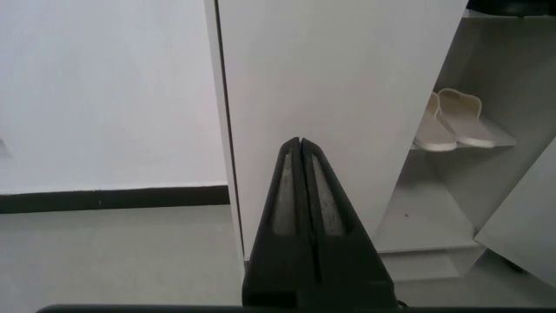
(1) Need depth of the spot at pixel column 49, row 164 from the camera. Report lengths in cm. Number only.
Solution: 63.7
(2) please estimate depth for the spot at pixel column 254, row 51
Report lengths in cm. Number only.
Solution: 24.8
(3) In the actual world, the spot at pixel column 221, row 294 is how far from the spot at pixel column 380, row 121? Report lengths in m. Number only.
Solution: 0.474
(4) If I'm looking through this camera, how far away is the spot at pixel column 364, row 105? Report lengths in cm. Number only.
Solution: 30.1
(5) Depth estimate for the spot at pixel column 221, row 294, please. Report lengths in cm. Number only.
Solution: 58.1
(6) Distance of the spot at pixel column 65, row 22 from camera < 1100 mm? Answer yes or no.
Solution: Yes.
